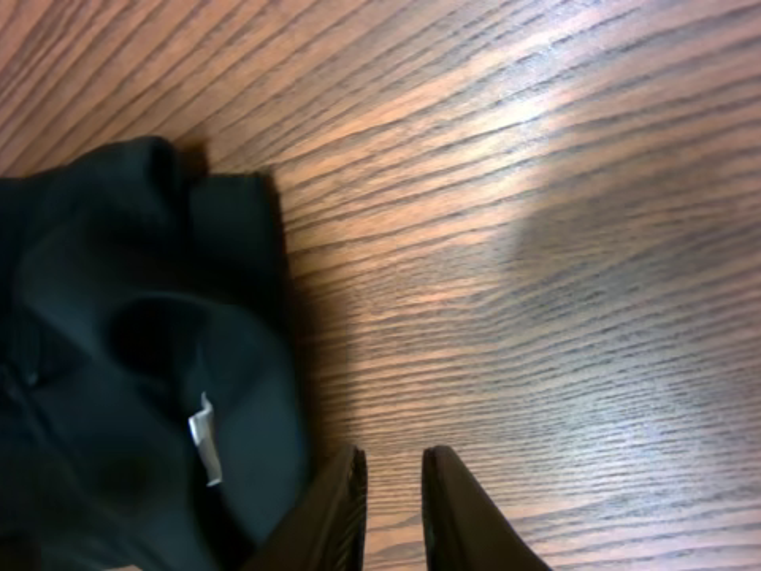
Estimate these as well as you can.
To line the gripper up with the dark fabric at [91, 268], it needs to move 11.8 centimetres left.
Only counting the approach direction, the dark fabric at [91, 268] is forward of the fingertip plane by 11.1 centimetres.
